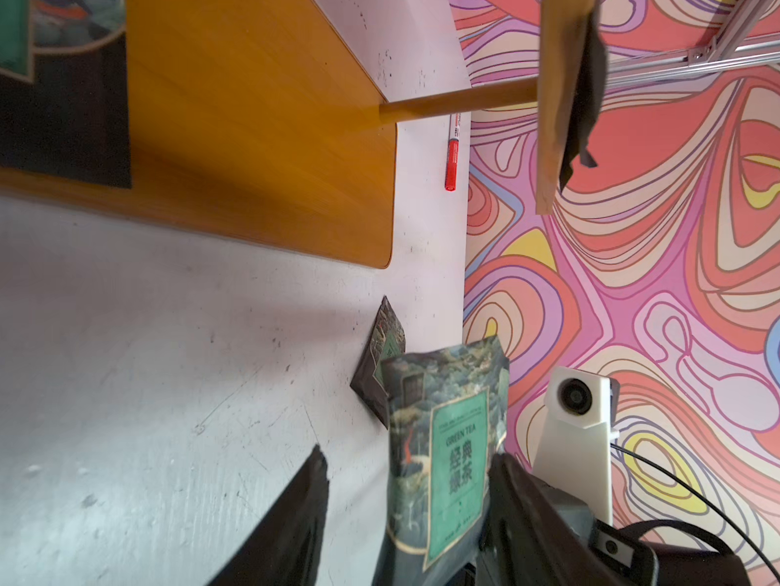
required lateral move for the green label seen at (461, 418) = Right
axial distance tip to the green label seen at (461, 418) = 2.1 cm
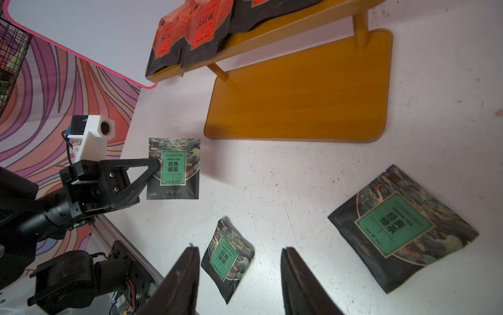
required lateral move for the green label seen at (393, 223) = Right
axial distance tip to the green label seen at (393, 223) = 6.7 cm
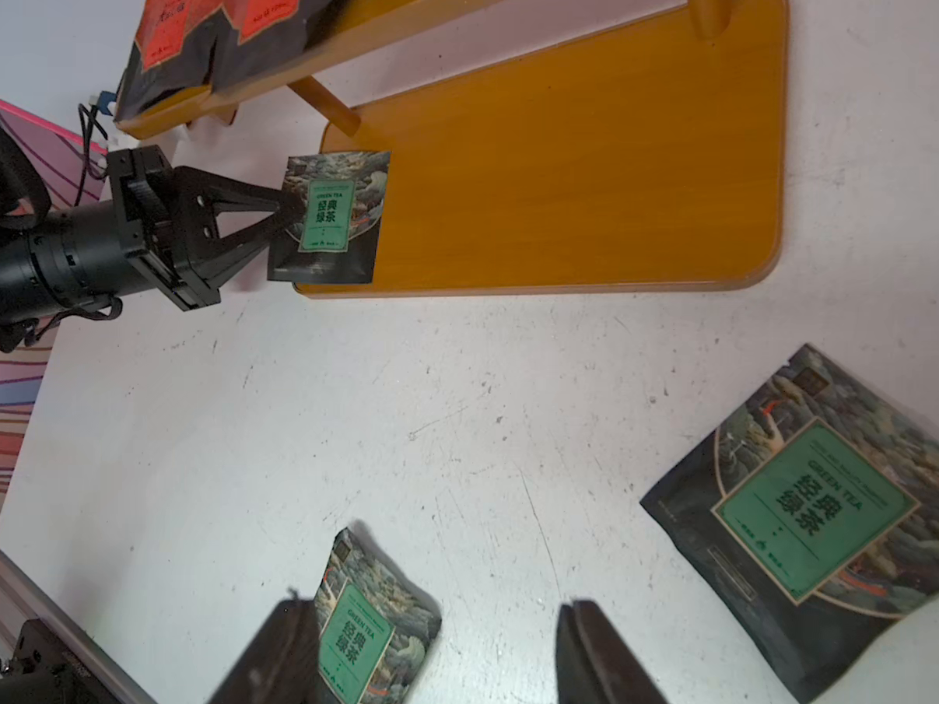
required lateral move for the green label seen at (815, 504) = Right
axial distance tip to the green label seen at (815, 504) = 7.9 cm
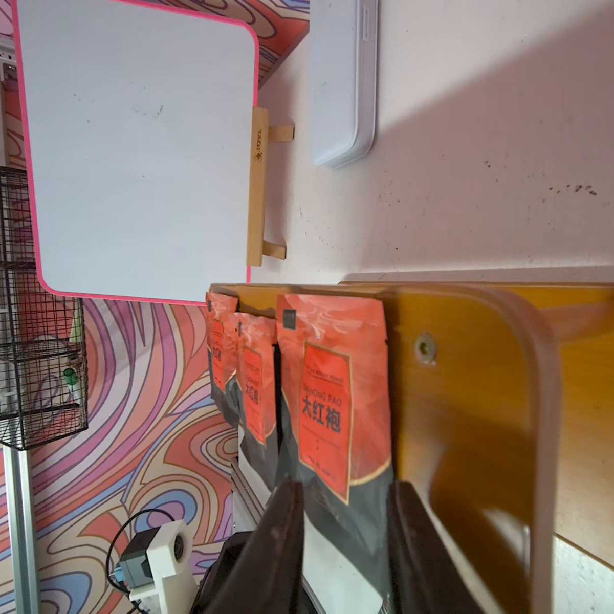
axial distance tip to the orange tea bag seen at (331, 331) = 4.7 cm
